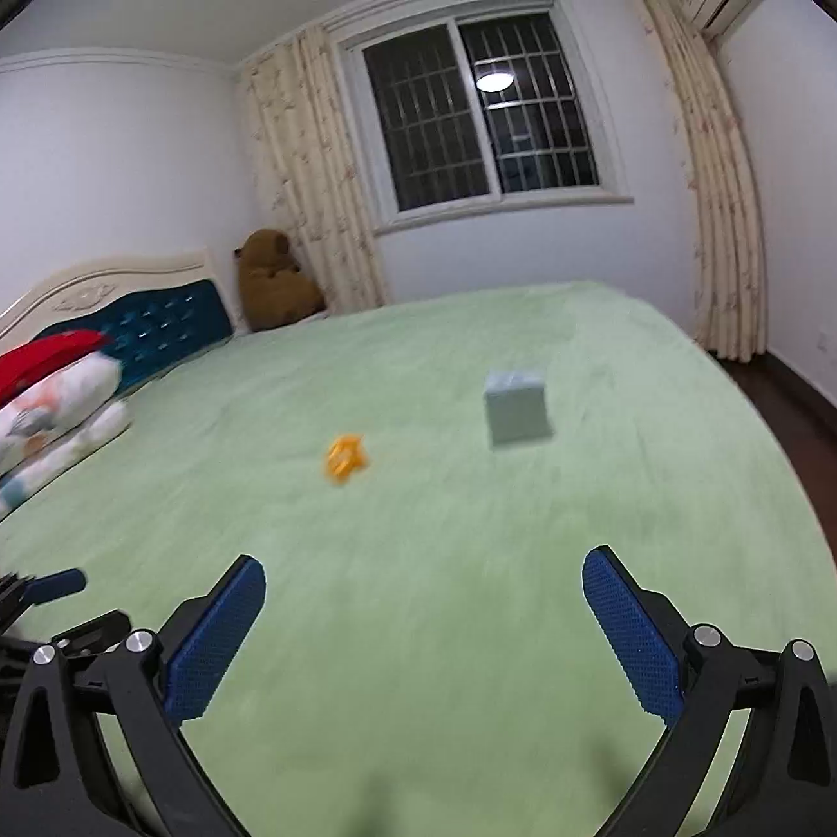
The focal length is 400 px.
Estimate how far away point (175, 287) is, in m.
1.66
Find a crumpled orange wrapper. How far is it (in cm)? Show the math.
Location: (344, 455)
Edges: (324, 473), (362, 444)
Size in pixels = sqrt((362 - 324)**2 + (473 - 444)**2) = 48 px
Physical size ~ 5.3 cm
Depth = focal length * physical size / size in pixels = 400 * 5.3 / 48 = 44.2 cm
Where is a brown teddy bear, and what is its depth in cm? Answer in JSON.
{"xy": [275, 281], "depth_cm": 213.5}
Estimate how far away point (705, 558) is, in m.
0.20
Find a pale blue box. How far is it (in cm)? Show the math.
Location: (516, 405)
Edges: (485, 411), (546, 401)
Size in pixels = sqrt((546 - 485)**2 + (411 - 401)**2) = 62 px
Physical size ~ 6.4 cm
Depth = focal length * physical size / size in pixels = 400 * 6.4 / 62 = 41.3 cm
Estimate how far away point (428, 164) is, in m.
2.08
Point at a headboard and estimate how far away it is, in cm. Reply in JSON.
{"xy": [149, 321], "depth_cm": 151.7}
